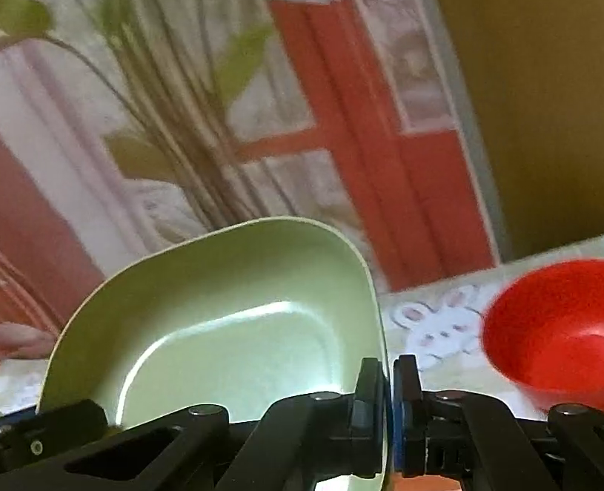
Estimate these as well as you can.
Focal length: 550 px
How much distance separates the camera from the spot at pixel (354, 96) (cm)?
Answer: 43.1 cm.
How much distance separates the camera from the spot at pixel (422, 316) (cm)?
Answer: 44.8 cm.
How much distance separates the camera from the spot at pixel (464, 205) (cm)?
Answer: 46.3 cm.
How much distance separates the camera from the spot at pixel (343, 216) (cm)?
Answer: 49.3 cm.
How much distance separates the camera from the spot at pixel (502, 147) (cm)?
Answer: 44.1 cm.
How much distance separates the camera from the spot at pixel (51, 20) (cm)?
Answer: 41.5 cm.
